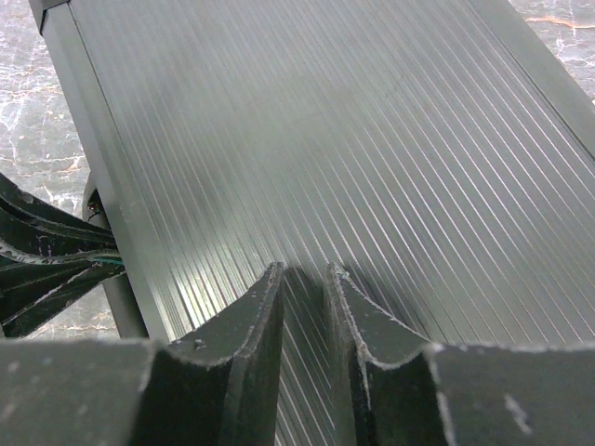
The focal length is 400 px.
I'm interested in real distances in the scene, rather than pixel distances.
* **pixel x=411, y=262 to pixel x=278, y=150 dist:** 7 centimetres
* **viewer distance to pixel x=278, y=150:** 17 centimetres
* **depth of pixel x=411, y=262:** 15 centimetres
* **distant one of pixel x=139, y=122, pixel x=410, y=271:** pixel x=139, y=122
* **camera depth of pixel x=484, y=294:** 14 centimetres
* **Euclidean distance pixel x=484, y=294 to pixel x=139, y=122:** 16 centimetres
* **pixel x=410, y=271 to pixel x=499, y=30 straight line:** 11 centimetres
